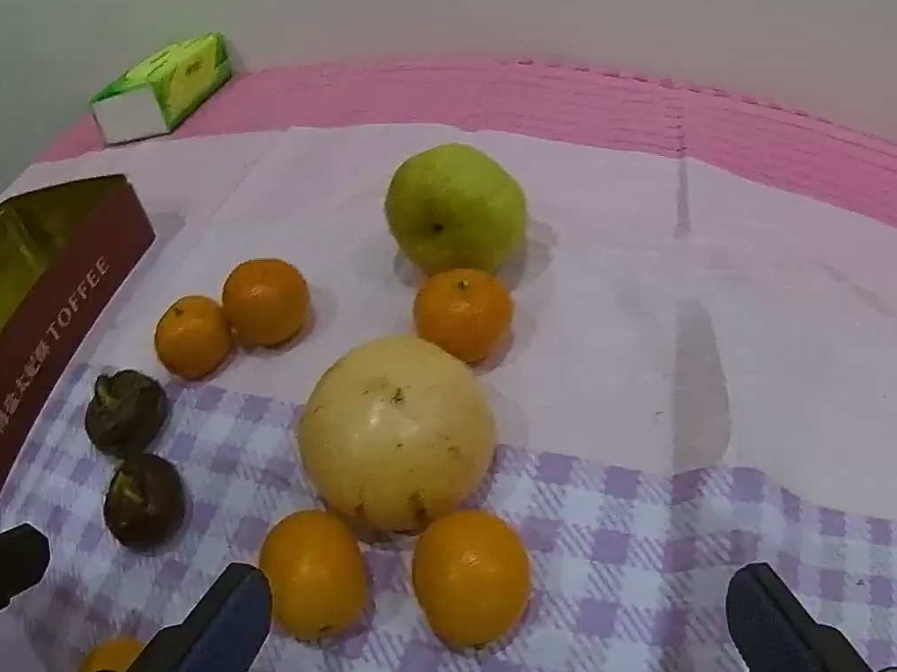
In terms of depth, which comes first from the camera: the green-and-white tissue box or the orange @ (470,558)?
orange
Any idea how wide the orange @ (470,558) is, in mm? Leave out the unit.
34
